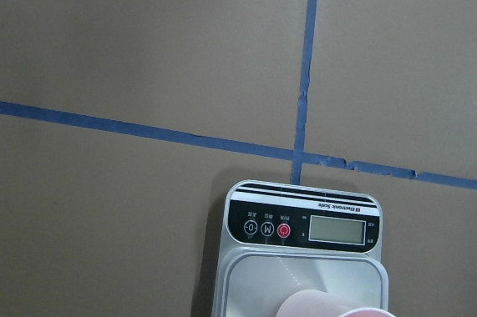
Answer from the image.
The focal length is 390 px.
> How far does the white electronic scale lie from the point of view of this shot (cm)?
32.8 cm
